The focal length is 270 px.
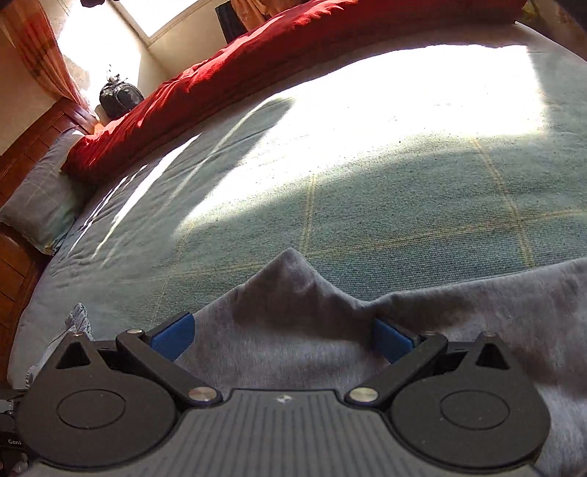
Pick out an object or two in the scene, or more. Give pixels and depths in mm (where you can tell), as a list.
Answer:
- bed cover (403,109): 258 mm
- red duvet (256,62): 538 mm
- black bag (120,97): 1369 mm
- grey pillow (40,205)
- wooden headboard (22,146)

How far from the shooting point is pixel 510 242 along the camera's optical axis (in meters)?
0.13

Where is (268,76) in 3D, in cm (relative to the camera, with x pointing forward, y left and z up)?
(55.4, 3.8, 42.0)

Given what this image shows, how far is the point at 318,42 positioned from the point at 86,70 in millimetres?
1826

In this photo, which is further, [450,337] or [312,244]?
[312,244]

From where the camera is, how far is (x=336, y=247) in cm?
19.2

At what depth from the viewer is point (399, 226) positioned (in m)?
0.18

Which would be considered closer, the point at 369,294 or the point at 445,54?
the point at 369,294

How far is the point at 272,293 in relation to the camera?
17.8 cm

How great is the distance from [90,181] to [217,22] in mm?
1675

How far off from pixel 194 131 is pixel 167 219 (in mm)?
354

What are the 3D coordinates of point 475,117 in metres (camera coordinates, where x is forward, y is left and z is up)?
(0.200, -0.192, 0.136)

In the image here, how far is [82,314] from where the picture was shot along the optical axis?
0.34 m

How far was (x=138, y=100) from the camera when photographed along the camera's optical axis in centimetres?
149.8

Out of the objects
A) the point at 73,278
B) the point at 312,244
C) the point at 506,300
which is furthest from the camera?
the point at 73,278

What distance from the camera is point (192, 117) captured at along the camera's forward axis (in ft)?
2.18

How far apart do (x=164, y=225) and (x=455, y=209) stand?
361 mm

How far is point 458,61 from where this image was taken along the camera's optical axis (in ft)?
0.90
